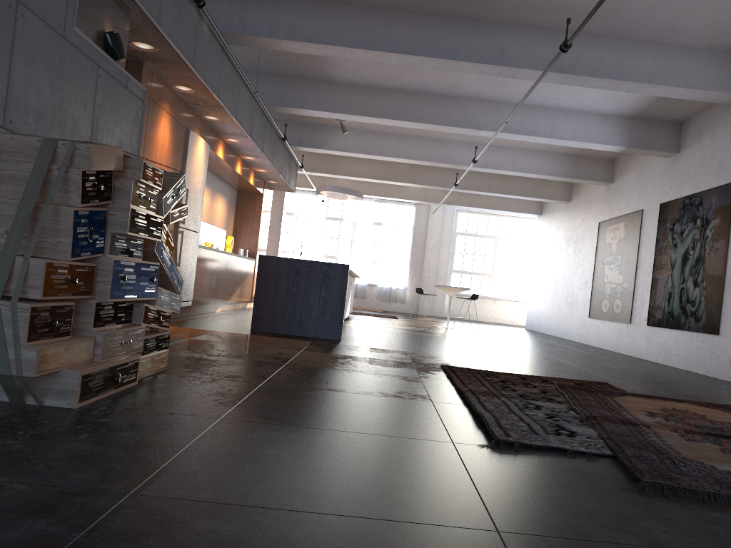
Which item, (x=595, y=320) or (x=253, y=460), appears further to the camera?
(x=595, y=320)

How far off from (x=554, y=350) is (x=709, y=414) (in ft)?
19.1

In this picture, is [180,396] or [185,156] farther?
[185,156]

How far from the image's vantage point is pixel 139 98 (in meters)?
5.18

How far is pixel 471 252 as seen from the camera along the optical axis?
72.4 feet

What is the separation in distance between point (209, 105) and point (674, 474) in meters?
6.84

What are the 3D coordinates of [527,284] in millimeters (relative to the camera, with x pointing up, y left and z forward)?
(122, -4741, 22122)

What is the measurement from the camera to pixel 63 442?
2322 millimetres

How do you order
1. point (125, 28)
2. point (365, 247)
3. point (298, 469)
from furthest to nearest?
point (365, 247)
point (125, 28)
point (298, 469)

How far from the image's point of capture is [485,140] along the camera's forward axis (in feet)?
42.4

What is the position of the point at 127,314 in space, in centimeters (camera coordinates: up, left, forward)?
(-15, 152, 363)

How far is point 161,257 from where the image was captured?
3981mm

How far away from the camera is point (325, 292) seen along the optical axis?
7947 millimetres

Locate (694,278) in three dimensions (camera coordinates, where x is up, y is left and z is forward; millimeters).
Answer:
(137, -4514, 9454)

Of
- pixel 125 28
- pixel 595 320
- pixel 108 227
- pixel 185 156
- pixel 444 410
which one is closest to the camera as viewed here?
pixel 108 227

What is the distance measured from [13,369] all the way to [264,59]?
7.95 m

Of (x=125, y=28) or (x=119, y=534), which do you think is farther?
(x=125, y=28)

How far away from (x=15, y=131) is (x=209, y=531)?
290 centimetres

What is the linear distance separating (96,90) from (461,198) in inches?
600

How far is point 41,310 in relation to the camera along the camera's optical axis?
271cm

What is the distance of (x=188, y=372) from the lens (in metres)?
4.18

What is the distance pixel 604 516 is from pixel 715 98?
23.4 feet

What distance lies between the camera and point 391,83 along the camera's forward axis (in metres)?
10.1
